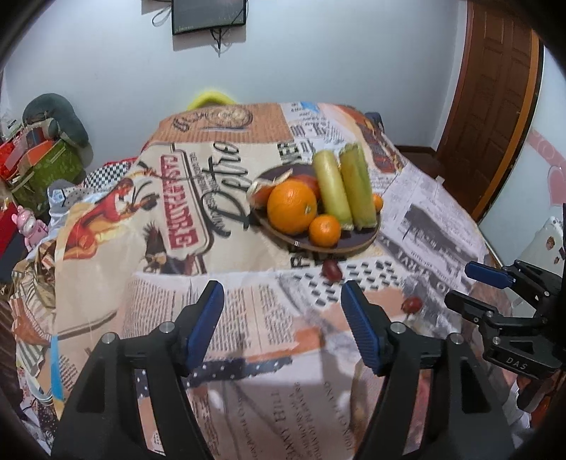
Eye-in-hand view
Tell me if point (271, 236) is beyond 0.4 m from the camera. Reply YES or NO.
Answer: NO
Point (373, 320) — depth? Roughly is fine.
Answer: Around 0.08 m
In this image, is point (120, 144) over 0.44 m away from the camera? Reply YES or NO.
Answer: YES
Now find how far point (273, 352) is from point (383, 76). Roughly is fine.
Answer: Around 1.77 m
How far back from the lens is point (383, 76)? Roughly is fine.
Answer: Around 1.20 m
What's the spatial distance between point (271, 236) and point (252, 64)? Roughly is fine.
Answer: Around 1.22 m
